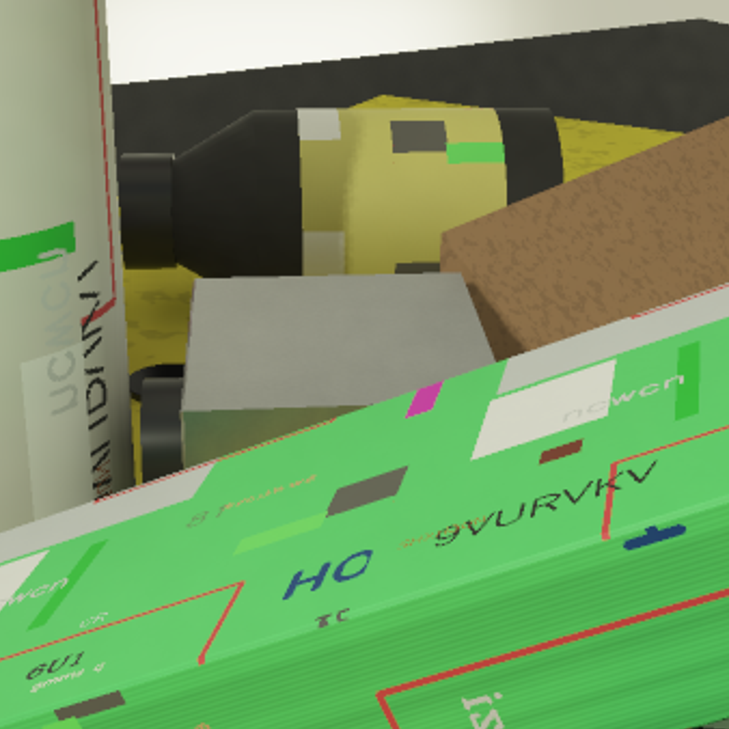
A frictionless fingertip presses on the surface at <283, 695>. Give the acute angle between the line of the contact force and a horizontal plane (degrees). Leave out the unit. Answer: 0
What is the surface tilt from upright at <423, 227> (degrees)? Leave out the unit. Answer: 5
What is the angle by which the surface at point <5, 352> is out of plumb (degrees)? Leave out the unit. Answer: 0
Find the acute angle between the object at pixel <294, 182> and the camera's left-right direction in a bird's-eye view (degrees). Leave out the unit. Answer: 4
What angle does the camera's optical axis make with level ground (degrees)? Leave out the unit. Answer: 22
